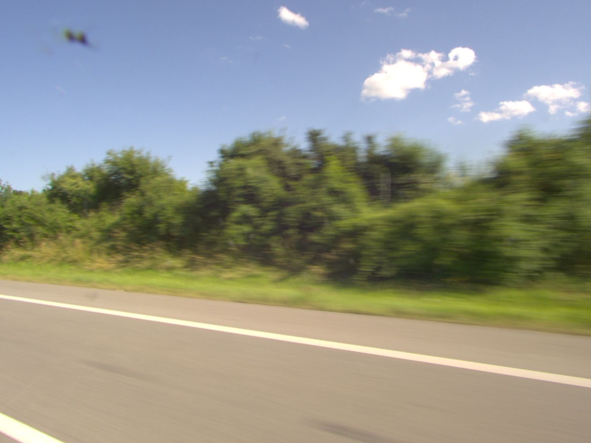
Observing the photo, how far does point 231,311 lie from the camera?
843cm

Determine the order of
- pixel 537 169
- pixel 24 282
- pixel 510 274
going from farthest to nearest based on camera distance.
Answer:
pixel 24 282 → pixel 537 169 → pixel 510 274

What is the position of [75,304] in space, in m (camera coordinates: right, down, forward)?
(-5.25, 1.90, 9.39)

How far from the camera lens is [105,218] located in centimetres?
2101

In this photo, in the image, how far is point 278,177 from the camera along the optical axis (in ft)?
61.8

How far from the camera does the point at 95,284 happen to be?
13.8 m

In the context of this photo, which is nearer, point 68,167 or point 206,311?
point 206,311

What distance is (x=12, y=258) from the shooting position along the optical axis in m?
22.9

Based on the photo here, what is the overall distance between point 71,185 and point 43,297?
61.7ft

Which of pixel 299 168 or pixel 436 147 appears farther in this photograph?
pixel 299 168

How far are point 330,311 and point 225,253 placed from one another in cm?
763

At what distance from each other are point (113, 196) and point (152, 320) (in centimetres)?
1985

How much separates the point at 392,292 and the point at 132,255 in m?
12.1

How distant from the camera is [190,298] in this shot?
10500 millimetres

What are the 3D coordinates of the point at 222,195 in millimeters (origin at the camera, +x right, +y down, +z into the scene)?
(-2914, -1000, 15977)

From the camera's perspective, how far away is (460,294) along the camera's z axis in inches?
388

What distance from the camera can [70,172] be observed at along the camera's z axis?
94.8 feet

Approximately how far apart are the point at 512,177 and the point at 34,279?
56.7 feet

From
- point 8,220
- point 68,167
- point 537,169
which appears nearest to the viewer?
point 537,169

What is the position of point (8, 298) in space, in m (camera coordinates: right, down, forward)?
(-7.72, 1.99, 10.61)

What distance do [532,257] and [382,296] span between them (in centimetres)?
357

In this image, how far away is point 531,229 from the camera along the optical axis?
934cm
